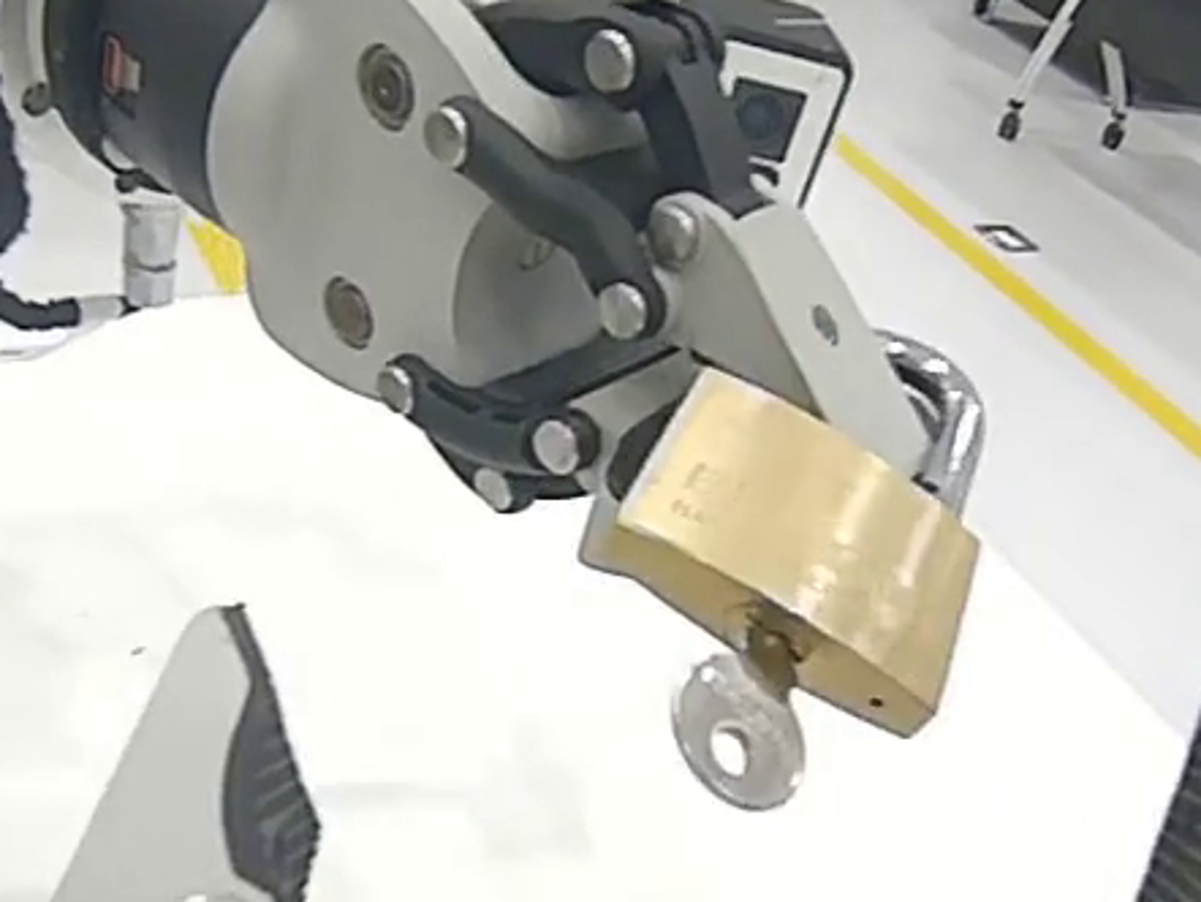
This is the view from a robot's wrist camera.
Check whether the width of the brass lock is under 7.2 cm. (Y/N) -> Y
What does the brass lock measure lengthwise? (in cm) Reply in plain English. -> Roughly 4.6 cm at its longest.
